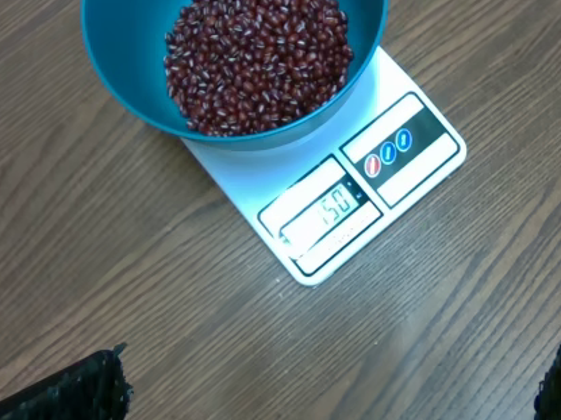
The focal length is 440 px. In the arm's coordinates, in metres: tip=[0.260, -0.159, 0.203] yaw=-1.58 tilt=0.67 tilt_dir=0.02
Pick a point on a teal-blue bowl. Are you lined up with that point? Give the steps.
Teal-blue bowl: at (130, 4)
Going straight down, the gripper lands at: (345, 335)
Gap right in the image ≈ -0.133 m
Gap up in the image ≈ 0.197 m
Image right, in the arm's axes = (cos(yaw), sin(yaw)) = (cos(-1.58), sin(-1.58)) = (-0.009, -1.000)
Image up, in the arm's axes = (-sin(yaw), cos(yaw)) = (1.000, -0.009)
Move = gap right · image right + gap up · image up = -0.133 · (-0.009, -1.000) + 0.197 · (1.000, -0.009) = (0.198, 0.131) m
Goal = tip + move = (0.260, -0.159) + (0.198, 0.131) = (0.458, -0.028) m
Length of the move = √(0.198² + 0.131²) = 0.237 m
Lined up (within 0.02 m)? 0.237 ≥ 0.02, so no
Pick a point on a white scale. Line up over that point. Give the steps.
White scale: at (319, 192)
Going straight down, the gripper lands at: (345, 335)
Gap right in the image ≈ -0.018 m
Gap up in the image ≈ 0.095 m
Image right, in the arm's axes = (cos(yaw), sin(yaw)) = (cos(-1.58), sin(-1.58)) = (-0.009, -1.000)
Image up, in the arm's axes = (-sin(yaw), cos(yaw)) = (1.000, -0.009)
Move = gap right · image right + gap up · image up = -0.018 · (-0.009, -1.000) + 0.095 · (1.000, -0.009) = (0.095, 0.017) m
Goal = tip + move = (0.260, -0.159) + (0.095, 0.017) = (0.355, -0.142) m
Length of the move = √(0.095² + 0.017²) = 0.097 m
Already lined up (within 0.02 m)? 0.097 ≥ 0.02, so no
